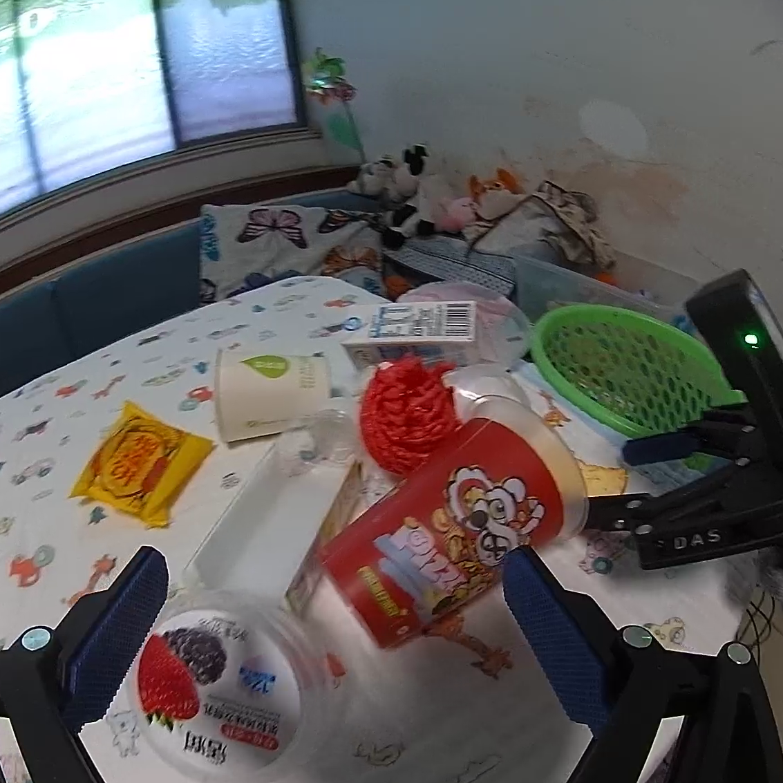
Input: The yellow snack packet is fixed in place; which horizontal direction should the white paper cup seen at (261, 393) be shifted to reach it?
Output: left
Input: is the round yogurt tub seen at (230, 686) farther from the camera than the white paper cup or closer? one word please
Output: closer
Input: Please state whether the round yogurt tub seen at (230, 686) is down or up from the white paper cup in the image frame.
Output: down
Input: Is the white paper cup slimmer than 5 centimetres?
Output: No
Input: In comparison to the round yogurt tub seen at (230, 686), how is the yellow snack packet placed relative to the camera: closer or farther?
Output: farther
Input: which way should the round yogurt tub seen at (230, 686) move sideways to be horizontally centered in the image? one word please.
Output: right
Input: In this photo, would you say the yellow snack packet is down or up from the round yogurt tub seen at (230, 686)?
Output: up
